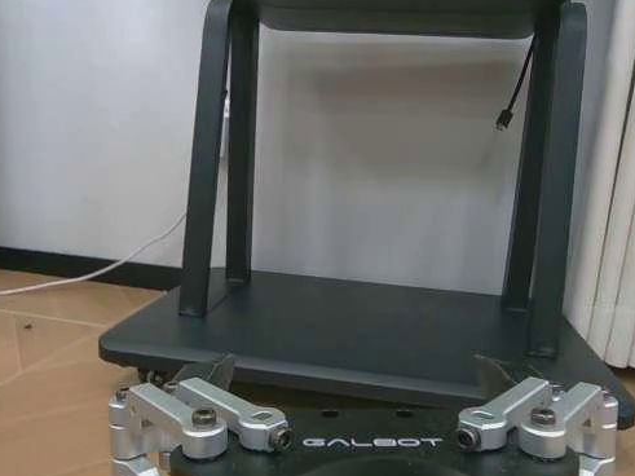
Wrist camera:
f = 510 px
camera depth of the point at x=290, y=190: 107 cm.
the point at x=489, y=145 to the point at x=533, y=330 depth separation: 27 cm.
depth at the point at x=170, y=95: 110 cm.
